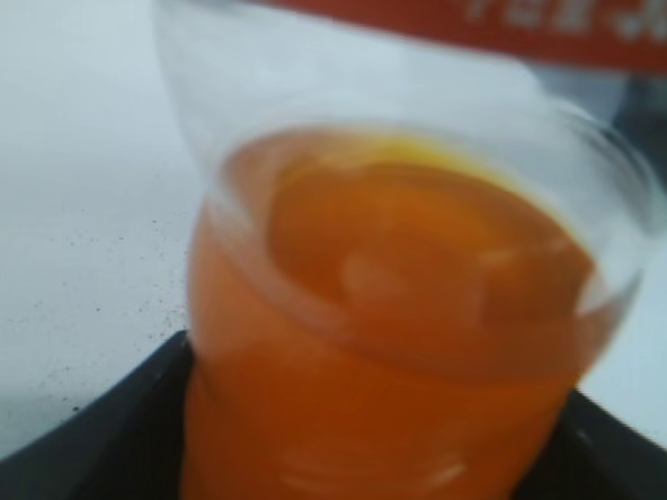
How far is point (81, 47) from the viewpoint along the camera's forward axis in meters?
0.323

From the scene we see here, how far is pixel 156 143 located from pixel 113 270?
88 mm

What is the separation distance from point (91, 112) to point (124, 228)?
0.096 metres

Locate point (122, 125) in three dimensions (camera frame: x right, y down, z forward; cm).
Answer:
(-9.9, -5.8, 25.8)

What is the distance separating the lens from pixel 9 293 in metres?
0.168

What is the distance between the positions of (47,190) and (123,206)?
0.030 meters

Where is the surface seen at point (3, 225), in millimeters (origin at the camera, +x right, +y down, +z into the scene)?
(-113, -8, 192)

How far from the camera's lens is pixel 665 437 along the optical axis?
164mm

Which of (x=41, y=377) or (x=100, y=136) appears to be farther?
(x=100, y=136)

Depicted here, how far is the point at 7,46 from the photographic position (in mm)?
312

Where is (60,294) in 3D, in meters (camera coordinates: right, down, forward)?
(-0.083, 0.013, 0.171)

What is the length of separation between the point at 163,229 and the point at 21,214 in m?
0.049

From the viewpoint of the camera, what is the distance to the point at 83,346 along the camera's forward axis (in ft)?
0.512

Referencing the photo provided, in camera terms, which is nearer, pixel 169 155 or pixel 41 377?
pixel 41 377

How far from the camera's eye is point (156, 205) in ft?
0.694

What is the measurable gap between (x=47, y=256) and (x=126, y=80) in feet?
0.488

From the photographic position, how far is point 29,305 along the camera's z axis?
16.5 centimetres

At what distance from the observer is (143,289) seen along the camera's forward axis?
0.578 ft

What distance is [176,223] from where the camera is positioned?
0.205m
